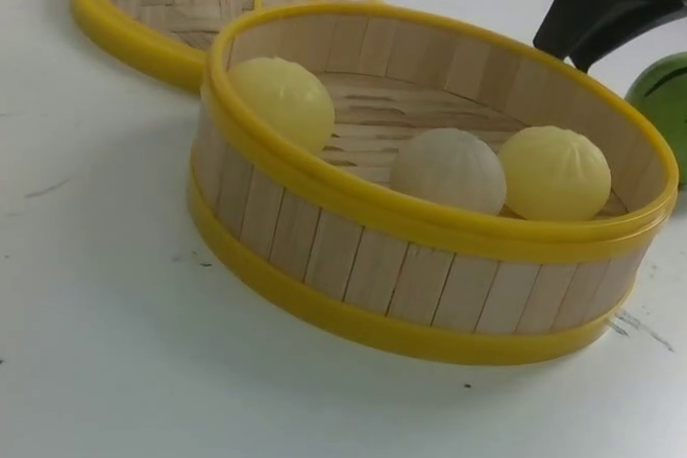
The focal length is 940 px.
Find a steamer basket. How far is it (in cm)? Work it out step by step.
Location: (440, 283)
Endpoints: (201, 116), (643, 256)
Size in the image = sqrt((643 - 201)^2 + (256 - 116)^2) = 464 px
Real size ≈ 19.6 cm
Distance from the camera = focal length * real size / size in the image = 940 * 19.6 / 464 = 39.7 cm
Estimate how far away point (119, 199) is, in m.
0.426
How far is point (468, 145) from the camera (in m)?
0.403
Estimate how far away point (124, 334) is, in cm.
35.6
